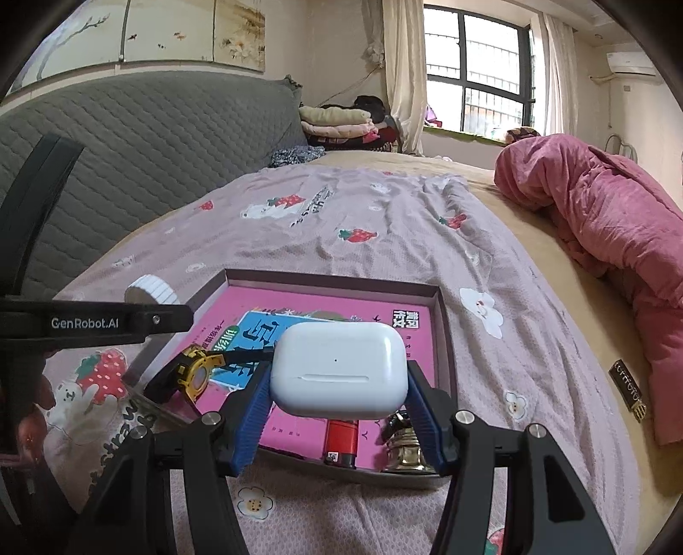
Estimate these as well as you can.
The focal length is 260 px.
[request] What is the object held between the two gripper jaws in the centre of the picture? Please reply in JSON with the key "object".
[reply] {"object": "white earbud charging case"}
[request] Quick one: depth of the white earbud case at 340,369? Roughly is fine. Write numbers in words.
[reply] one hundred millimetres
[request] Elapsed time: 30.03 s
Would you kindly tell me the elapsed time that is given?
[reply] 30.03 s
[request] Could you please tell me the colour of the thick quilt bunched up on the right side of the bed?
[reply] Dusty pink
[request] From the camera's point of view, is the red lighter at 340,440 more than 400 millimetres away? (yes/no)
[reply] no
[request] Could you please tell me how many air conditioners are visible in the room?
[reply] There is one air conditioner visible.
